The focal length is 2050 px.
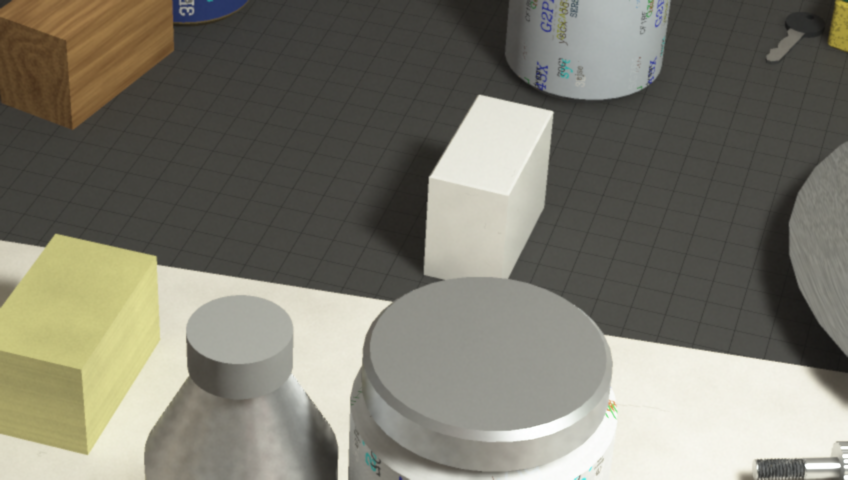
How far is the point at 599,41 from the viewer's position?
3.035 feet

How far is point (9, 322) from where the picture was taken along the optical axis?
0.745 m

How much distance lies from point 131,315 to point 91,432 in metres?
0.047

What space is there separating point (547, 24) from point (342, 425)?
24.5cm

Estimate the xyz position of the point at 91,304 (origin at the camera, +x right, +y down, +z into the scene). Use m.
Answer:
(-0.122, 0.024, 0.756)

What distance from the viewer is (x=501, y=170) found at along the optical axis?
819 mm

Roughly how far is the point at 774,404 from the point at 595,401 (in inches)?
9.59

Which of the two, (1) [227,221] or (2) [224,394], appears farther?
(1) [227,221]

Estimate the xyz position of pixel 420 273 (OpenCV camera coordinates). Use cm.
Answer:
(-0.1, 1.4, 84.6)

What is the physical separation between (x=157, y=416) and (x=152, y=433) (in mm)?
171

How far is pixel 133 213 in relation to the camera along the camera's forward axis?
870 millimetres

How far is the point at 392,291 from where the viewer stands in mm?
836

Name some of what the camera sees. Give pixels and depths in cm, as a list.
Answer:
- box (487, 190): 80.9 cm
- key (796, 33): 100.5 cm

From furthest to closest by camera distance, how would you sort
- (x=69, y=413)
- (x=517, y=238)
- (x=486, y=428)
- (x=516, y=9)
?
(x=516, y=9), (x=517, y=238), (x=69, y=413), (x=486, y=428)

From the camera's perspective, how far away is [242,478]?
0.578 metres

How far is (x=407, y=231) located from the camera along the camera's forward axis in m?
0.868

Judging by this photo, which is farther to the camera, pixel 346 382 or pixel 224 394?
pixel 346 382

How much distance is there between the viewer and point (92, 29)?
0.904m
